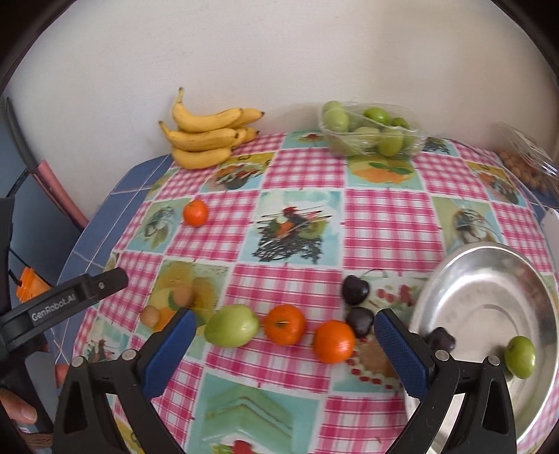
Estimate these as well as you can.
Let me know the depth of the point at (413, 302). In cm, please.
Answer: around 17.7 cm
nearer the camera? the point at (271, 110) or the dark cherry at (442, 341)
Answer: the dark cherry at (442, 341)
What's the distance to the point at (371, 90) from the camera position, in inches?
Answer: around 12.3 in
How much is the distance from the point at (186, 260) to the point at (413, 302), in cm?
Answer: around 27.6 cm
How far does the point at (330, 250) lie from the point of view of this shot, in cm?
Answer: around 23.2 cm
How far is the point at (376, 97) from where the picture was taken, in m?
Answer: around 0.322 m
